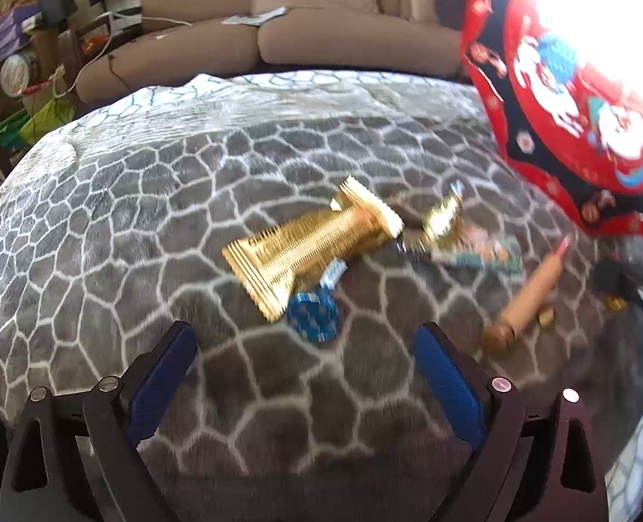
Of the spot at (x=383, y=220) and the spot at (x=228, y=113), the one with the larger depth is the spot at (x=228, y=113).
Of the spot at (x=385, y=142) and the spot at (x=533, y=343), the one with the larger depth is the spot at (x=385, y=142).
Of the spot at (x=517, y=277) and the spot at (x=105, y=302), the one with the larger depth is the spot at (x=517, y=277).
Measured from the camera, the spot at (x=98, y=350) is 10.3 cm away.
